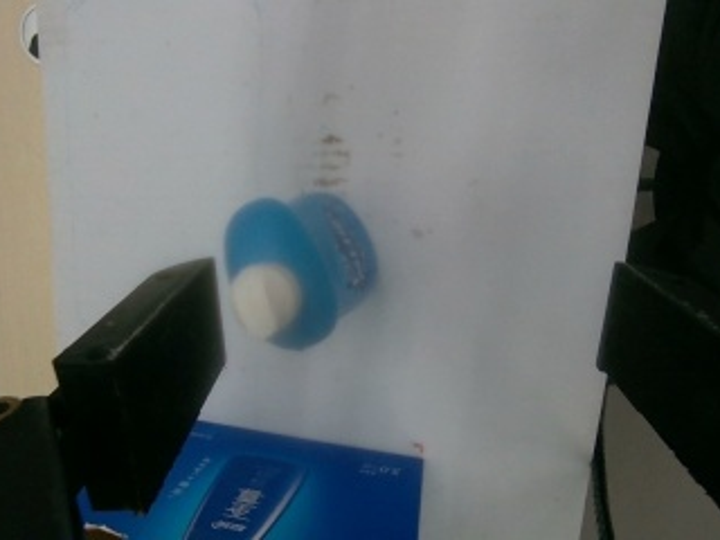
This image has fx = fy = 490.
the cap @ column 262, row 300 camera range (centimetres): 22.1
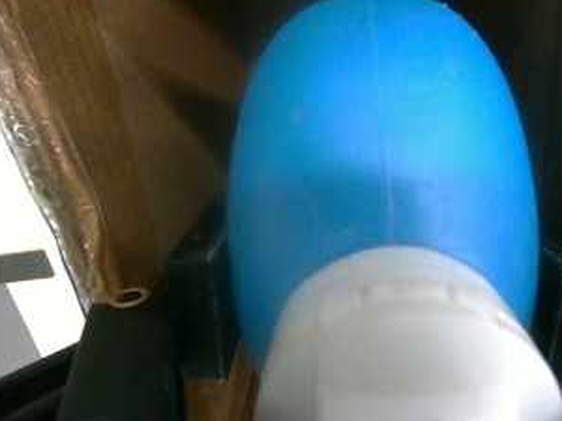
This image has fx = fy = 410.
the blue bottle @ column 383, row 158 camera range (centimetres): 6.6
